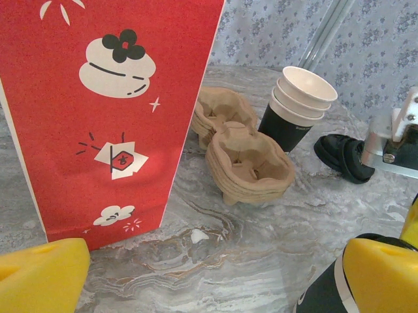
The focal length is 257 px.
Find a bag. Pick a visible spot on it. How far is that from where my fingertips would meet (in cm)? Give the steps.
Where the fingertips would meet: at (215, 252), depth: about 9.3 cm
Bag: at (110, 118), depth: about 16.1 cm
Forward = object depth - fingertip depth = 16.1 - 9.3 = 6.8 cm
Right of the fingertips: about -6.5 cm
Down from the fingertips: about -5.9 cm
Total distance = sqrt(forward^2 + right^2 + down^2) = sqrt(6.8^2 + (-6.5)^2 + (-5.9)^2) = 11.1 cm
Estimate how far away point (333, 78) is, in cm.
82.0
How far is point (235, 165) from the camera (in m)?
0.372
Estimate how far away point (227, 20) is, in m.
0.628
